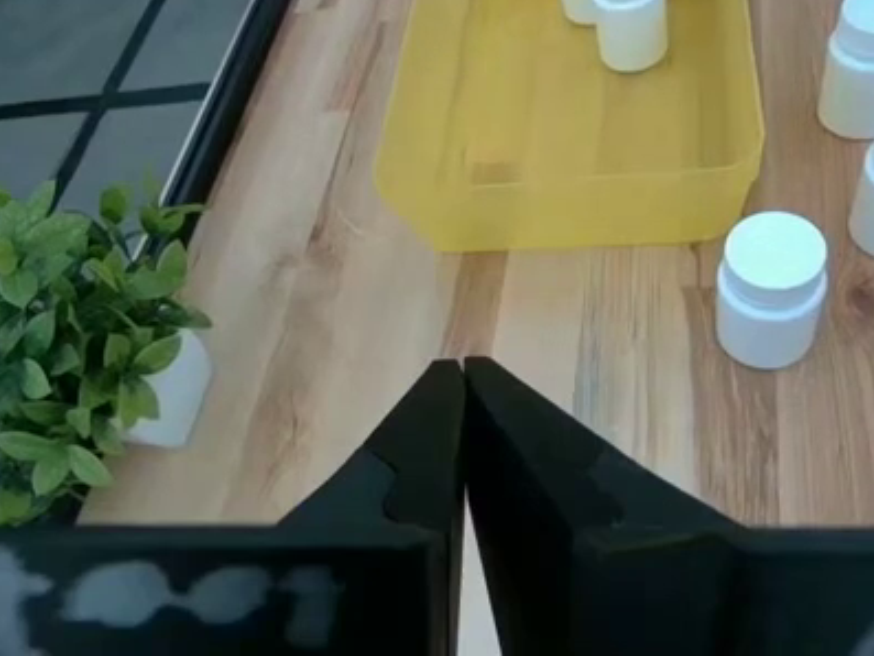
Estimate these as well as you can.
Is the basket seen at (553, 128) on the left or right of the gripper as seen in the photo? right
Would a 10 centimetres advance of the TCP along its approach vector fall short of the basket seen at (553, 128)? yes
